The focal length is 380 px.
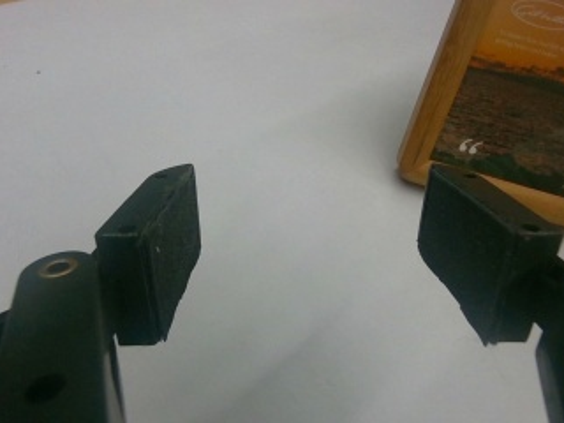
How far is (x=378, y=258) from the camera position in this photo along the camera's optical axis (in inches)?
7.42

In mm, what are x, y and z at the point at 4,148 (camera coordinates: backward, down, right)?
(-206, -34, -149)

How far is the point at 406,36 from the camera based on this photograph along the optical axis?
33.9 cm

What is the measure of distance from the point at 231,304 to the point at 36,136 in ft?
0.490

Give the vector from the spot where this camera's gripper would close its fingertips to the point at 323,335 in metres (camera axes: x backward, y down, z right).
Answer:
(-0.053, 0.057, 0.011)

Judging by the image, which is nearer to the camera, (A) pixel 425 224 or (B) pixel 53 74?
(A) pixel 425 224

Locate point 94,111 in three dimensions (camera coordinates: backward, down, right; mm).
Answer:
(-231, -60, -113)

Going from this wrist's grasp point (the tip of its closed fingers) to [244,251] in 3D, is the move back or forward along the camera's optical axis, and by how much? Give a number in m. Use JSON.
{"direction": "forward", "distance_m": 0.075}

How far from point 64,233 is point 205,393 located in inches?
3.90

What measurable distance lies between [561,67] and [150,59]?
0.812 ft

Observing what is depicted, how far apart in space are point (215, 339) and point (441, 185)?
0.349 feet

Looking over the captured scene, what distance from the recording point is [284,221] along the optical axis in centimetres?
19.6

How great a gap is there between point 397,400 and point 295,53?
252 mm

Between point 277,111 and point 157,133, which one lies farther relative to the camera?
point 277,111

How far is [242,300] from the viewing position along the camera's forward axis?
167mm

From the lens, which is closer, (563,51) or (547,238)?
(547,238)

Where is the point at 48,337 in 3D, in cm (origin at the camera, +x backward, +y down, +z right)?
(-5.6, 1.9, -3.4)

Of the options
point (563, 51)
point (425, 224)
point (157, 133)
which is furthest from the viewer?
point (157, 133)

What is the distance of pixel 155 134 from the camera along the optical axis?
225 millimetres

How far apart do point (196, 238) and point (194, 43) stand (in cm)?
23.7

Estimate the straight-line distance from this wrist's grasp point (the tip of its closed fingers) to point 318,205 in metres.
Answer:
0.098

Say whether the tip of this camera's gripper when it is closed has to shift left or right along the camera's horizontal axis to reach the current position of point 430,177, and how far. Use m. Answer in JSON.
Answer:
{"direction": "right", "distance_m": 0.033}

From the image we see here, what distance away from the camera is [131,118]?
23.1 centimetres

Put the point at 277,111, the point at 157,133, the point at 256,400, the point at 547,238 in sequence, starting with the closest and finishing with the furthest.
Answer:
the point at 547,238
the point at 256,400
the point at 157,133
the point at 277,111

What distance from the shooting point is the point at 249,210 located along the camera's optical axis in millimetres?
198

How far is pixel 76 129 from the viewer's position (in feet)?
0.723

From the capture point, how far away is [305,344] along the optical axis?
15.8cm
